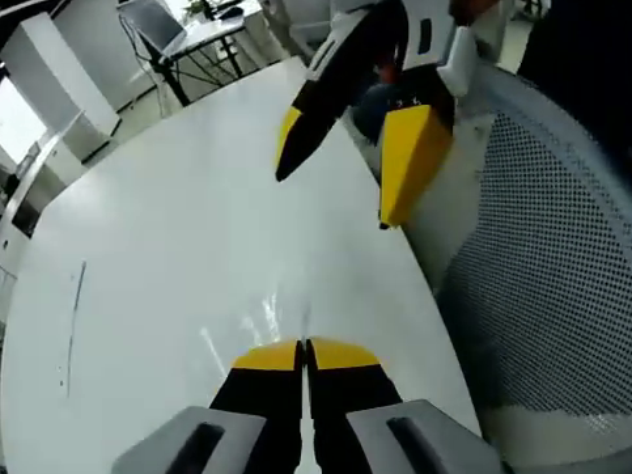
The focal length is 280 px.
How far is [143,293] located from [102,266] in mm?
166

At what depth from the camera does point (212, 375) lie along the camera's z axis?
0.260 m

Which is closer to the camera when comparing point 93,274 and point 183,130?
point 93,274

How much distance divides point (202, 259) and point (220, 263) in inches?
1.31

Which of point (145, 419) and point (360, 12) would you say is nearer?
point (360, 12)

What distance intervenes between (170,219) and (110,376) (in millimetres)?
278

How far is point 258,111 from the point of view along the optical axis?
51.1 centimetres

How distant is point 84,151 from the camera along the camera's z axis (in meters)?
2.939

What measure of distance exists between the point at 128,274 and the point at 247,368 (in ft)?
1.330

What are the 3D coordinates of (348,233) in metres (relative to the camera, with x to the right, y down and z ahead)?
(0.036, -0.003, 0.307)

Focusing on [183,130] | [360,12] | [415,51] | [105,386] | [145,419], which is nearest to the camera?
[415,51]

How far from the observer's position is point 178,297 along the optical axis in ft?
1.070

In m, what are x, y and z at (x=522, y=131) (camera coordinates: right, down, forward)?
(0.170, -0.079, 0.166)

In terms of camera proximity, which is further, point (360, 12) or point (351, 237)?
point (351, 237)

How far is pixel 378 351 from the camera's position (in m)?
0.233

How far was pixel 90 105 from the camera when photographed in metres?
2.739

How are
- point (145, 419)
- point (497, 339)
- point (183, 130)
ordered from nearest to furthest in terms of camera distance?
point (497, 339) < point (145, 419) < point (183, 130)

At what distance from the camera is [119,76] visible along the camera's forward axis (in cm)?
314.6

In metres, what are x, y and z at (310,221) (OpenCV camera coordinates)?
(-0.006, -0.018, 0.330)

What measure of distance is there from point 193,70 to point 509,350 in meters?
2.920

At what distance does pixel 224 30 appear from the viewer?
587mm

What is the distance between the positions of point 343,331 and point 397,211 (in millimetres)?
175

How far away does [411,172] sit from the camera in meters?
0.104
